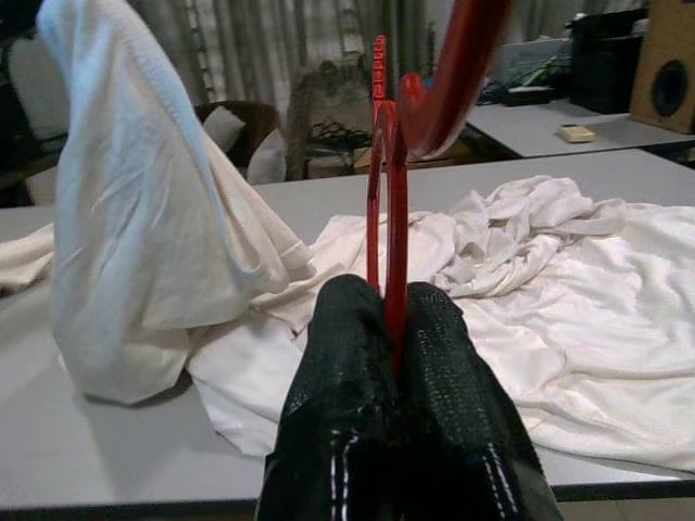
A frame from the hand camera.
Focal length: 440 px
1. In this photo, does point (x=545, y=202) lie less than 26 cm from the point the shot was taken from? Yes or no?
no
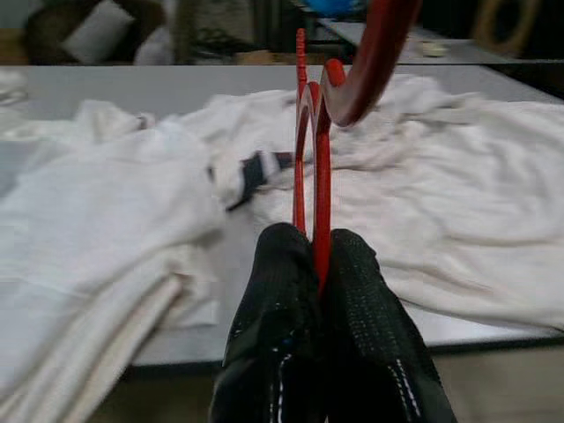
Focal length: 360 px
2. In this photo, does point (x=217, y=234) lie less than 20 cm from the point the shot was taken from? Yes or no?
no
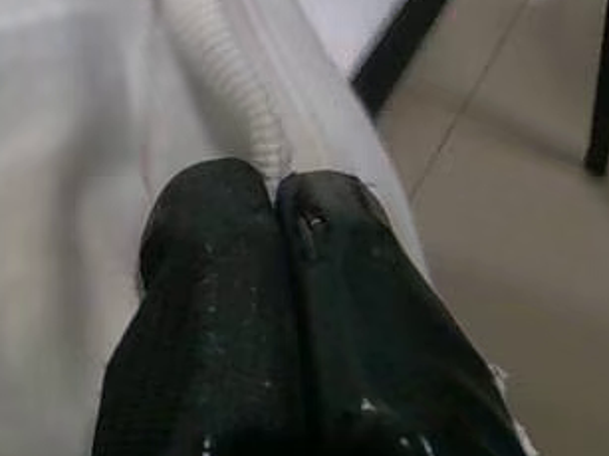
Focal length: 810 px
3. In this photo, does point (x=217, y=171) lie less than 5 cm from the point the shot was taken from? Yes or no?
no
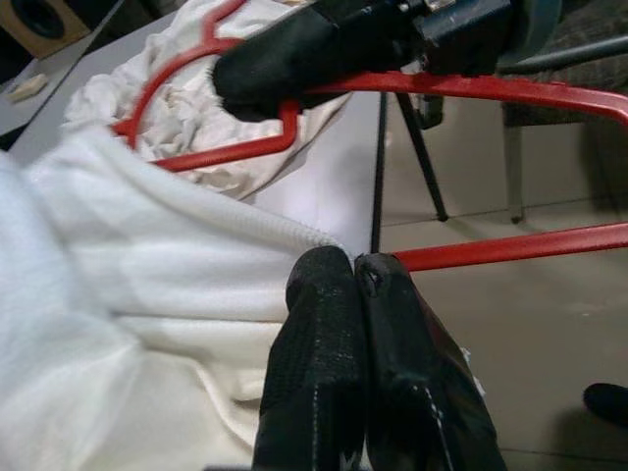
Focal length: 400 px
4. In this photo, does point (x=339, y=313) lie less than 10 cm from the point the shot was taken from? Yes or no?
yes
